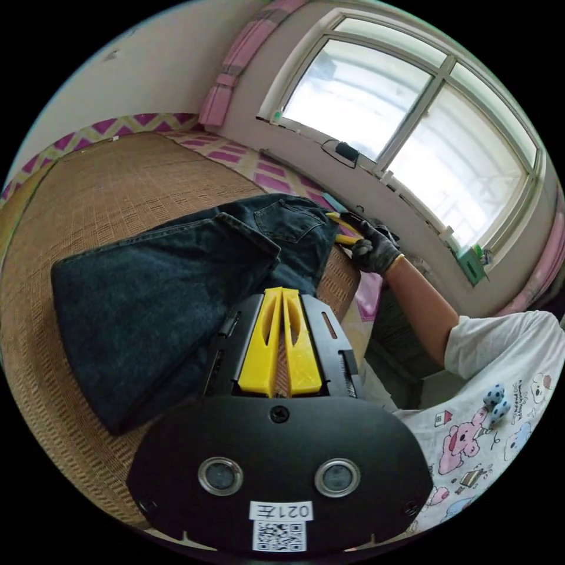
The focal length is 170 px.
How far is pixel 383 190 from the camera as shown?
2.480ft

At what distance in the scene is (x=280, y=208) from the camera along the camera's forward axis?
38.1cm

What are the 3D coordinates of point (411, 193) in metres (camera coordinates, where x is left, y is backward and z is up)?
(-0.747, -0.728, 0.553)

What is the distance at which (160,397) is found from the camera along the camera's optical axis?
3.94 inches

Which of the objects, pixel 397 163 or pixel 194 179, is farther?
pixel 397 163

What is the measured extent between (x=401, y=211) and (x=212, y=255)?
39.27 inches

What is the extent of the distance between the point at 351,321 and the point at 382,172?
3.235ft

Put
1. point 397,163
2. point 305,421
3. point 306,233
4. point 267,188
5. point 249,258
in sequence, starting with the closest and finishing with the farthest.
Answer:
point 305,421, point 249,258, point 306,233, point 267,188, point 397,163

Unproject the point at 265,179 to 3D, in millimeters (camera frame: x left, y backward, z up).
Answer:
(77, -553, 403)

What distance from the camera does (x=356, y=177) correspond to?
78.9 cm

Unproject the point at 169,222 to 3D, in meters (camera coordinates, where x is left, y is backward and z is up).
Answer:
(0.182, -0.211, 0.099)

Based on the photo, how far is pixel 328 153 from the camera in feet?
2.596

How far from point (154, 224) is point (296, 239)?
25.7cm

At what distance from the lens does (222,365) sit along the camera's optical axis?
0.218 feet

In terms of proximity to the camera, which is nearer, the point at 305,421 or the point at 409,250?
the point at 305,421

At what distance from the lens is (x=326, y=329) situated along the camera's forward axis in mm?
86

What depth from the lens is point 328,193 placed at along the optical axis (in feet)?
2.704

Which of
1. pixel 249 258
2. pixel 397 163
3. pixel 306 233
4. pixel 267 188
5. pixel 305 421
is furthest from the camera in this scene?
pixel 397 163

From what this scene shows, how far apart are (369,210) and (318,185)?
332 millimetres

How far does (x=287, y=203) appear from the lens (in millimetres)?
412

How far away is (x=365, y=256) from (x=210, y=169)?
0.530 meters

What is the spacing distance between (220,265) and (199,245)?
1.79 inches

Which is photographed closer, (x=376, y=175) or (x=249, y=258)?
(x=249, y=258)
